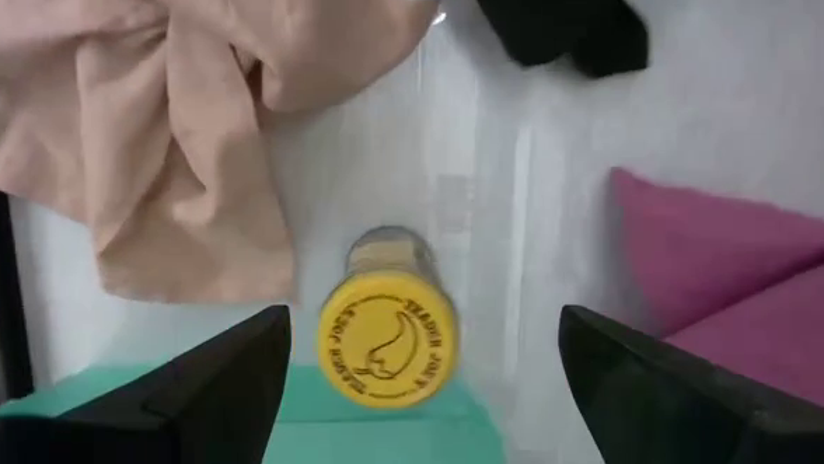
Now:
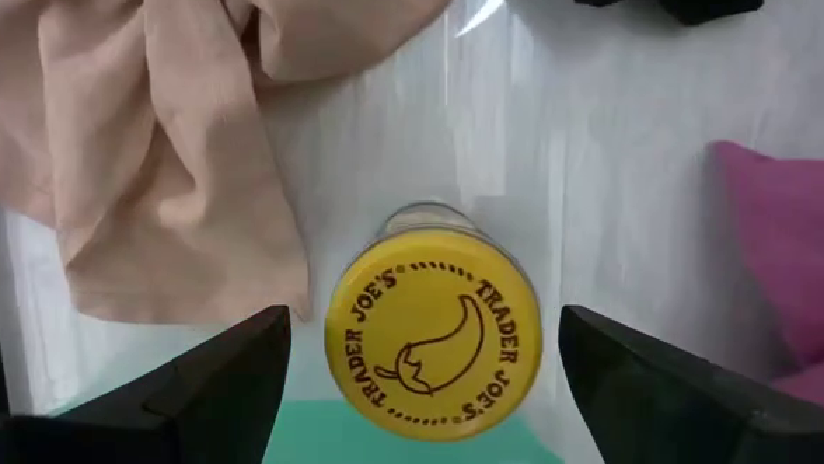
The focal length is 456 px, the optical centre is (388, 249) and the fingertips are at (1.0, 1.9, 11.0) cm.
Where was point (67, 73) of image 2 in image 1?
[101, 96]
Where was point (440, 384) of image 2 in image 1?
[398, 370]
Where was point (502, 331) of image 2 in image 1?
[427, 328]
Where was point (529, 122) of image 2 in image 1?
[475, 152]
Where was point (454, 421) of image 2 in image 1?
[412, 392]
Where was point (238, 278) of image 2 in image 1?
[237, 267]
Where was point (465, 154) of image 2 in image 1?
[426, 181]
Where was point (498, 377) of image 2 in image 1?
[433, 358]
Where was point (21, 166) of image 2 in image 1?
[49, 168]
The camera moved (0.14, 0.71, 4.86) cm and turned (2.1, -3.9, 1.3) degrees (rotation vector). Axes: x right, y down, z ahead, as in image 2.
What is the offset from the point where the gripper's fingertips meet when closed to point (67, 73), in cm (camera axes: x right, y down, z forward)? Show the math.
In image 1: (101, 96)
Lens distortion: small
With the camera's turn undone = (101, 96) rotated by (-2.1, 3.9, -1.3) degrees = (142, 126)
Disparity in x = 142 − 67 = 75 px
Pixels from centre = 142 − 388 = -246 px
Depth = (focal length × move right − pixels from centre × move ahead) / disparity = (456 × 0.14 − (-246) × 4.86) / 75 = (63.84 − (-1195.56)) / 75 = 1259.4 / 75 = 16.8 cm
Right of the camera ≈ -12.0 cm
Down from the camera ≈ -6.6 cm
From the fingertips = (right, down, depth) − fingertips = (-12.0, -6.6, 16.8) − (1.0, 1.9, 11.0) = (-13.0, -8.5, 5.8) cm
Is that point where the fingertips would close? no
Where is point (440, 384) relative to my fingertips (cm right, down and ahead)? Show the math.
In image 1: (398, 370)
Lens distortion: small
With the camera's turn undone = (398, 370) rotated by (-2.1, 3.9, -1.3) degrees = (432, 388)
Disparity in x = 432 − 440 = -8 px, too small to triangulate
Depth ≈ 9.8 cm
Right of the camera = (x − centre x) × depth / focal length = (440 − 388) × 9.8 / 456 = 1.1 cm
Down from the camera = (y − centre y) × depth / focal length = (384 − 249) × 9.8 / 456 = 2.9 cm
From the fingertips = (right, down, depth) − fingertips = (1.1, 2.9, 9.8) − (1.0, 1.9, 11.0) = (0.1, 1.0, -1.2) cm
Is that point where the fingertips would close? yes
